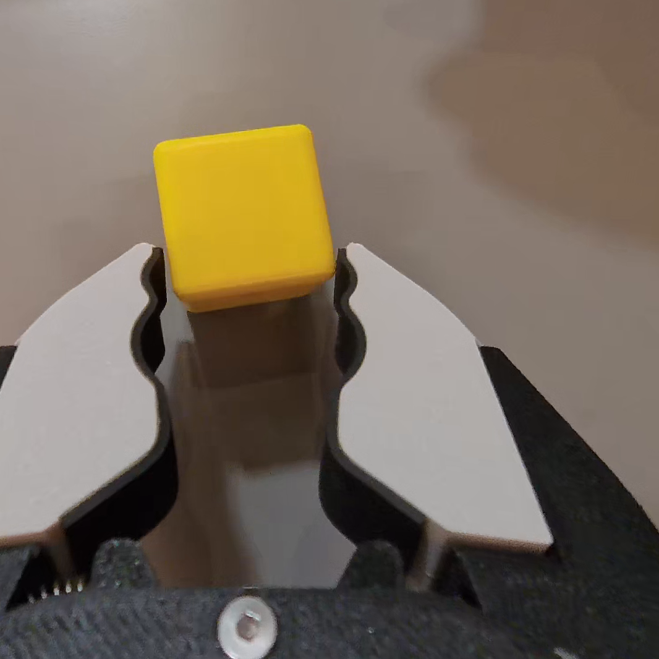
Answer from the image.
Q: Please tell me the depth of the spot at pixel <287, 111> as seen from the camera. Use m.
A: Its depth is about 0.166 m.
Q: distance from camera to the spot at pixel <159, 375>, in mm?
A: Close to 153 mm.
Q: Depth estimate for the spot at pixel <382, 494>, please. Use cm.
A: Close to 7.1 cm.
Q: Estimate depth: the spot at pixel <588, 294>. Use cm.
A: Roughly 18.7 cm.
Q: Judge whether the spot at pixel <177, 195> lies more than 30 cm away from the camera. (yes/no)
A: No.
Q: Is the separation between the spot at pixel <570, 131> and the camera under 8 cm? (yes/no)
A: No.
